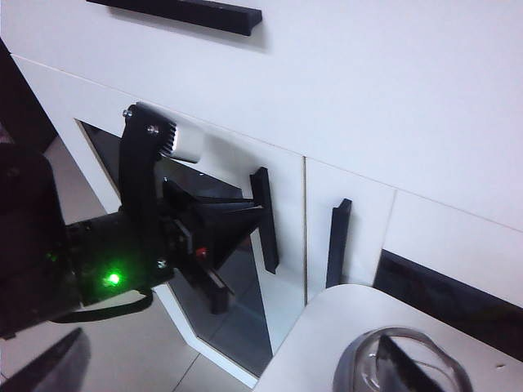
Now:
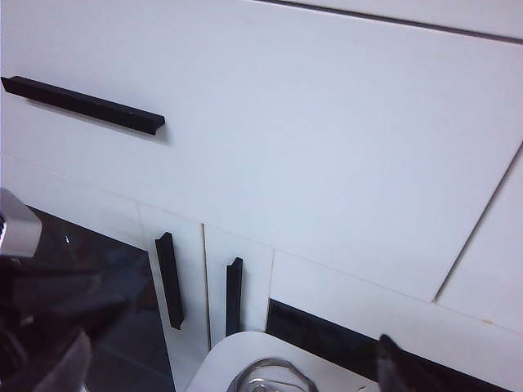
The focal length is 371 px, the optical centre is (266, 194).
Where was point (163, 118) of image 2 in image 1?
[260, 12]
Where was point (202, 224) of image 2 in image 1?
[303, 157]
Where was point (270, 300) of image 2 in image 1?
[382, 251]
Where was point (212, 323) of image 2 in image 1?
[310, 271]
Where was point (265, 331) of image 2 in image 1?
[372, 285]
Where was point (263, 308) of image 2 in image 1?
[373, 259]
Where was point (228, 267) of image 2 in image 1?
[334, 210]
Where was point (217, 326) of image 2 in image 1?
[316, 274]
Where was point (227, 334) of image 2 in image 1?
[328, 285]
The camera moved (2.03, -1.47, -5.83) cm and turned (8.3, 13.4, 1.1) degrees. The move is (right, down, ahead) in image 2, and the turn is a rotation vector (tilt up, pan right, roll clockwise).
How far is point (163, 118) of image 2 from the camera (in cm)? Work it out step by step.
Match in image 1: (260, 12)
Lens distortion: small
With the camera's turn undone = (260, 12) rotated by (-8.3, -13.4, -1.1) degrees = (171, 71)
Shift in y = 71 - 118 = -47 px
Pixels from centre = 71 - 194 = -123 px
Depth = (focal length · move down - pixels from centre · move ahead) / shift = (371 · (-1.47) - (-123) · (-5.83)) / (-47) = (-545.37 - 717.09) / (-47) = -1262.46 / (-47) = 26.9 cm
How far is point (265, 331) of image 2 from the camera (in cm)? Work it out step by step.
Match in image 1: (372, 285)
Lens distortion: small
With the camera's turn undone = (372, 285) rotated by (-8.3, -13.4, -1.1) degrees = (287, 339)
Shift in x = 287 - 265 = 22 px
Pixels from centre = 287 - 266 = 21 px
Depth = (focal length · move right - pixels from centre · move ahead) / shift = (371 · 2.03 - 21 · (-5.83)) / 22 = (753.13 - (-122.43)) / 22 = 875.56 / 22 = 39.8 cm
